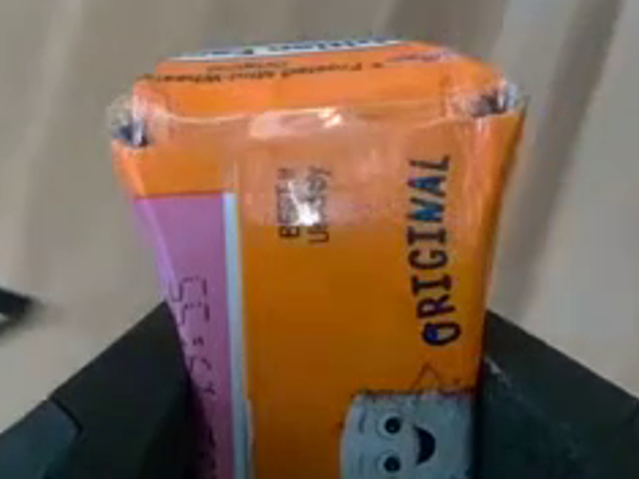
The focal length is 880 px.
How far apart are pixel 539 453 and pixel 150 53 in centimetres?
33.6

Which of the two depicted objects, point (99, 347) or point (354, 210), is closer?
point (354, 210)

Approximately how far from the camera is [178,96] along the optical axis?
8.3 centimetres

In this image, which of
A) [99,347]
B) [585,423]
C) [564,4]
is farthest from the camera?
[99,347]

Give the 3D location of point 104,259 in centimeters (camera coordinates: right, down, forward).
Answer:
(-9.8, 0.9, 39.4)

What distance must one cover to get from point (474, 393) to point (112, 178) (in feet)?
1.066

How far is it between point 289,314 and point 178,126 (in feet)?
0.066

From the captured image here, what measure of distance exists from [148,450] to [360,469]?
2.5cm

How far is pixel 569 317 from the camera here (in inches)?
14.79

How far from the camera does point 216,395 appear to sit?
83 millimetres

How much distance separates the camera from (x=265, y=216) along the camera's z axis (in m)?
0.080

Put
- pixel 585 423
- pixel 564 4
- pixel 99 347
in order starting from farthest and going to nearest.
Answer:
pixel 99 347 > pixel 564 4 > pixel 585 423

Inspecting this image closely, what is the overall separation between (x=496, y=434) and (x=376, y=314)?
15 millimetres

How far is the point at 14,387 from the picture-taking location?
40.5cm

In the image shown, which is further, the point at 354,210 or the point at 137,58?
the point at 137,58

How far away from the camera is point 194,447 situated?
0.084 m

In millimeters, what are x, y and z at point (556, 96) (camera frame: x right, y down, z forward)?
(96, -59, 367)

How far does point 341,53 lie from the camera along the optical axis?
92mm

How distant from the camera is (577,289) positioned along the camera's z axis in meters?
0.374

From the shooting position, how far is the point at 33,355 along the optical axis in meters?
0.402

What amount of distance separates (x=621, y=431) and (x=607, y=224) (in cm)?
31.3

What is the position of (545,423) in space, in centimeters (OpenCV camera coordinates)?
(1.8, 1.5, 7.4)

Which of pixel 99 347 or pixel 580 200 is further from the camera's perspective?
pixel 99 347
